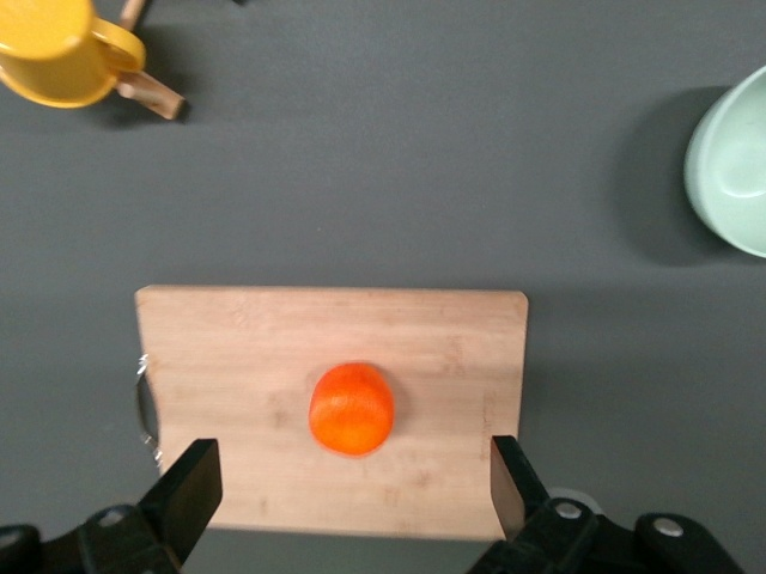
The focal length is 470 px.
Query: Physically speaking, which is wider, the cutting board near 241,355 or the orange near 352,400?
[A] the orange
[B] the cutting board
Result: [B]
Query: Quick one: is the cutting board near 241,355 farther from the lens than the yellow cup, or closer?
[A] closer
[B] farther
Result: [B]
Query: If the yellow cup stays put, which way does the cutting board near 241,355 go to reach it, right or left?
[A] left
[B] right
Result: [A]
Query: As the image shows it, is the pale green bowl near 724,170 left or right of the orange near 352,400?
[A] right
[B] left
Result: [A]
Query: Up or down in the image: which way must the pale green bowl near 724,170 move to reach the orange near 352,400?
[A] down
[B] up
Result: [A]
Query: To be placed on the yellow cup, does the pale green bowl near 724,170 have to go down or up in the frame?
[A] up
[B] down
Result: [A]
